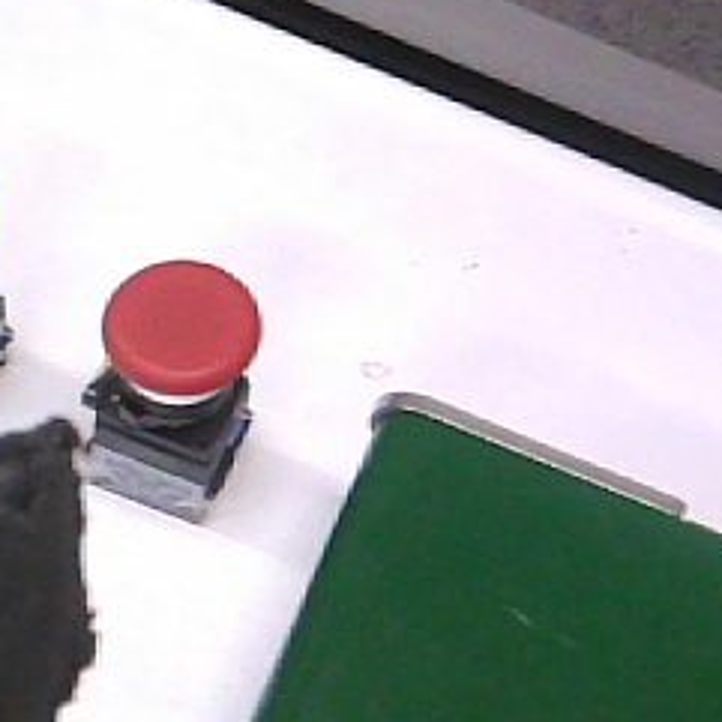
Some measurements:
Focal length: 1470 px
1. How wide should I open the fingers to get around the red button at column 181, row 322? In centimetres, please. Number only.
3.7
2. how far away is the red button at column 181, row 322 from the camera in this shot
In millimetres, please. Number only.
360
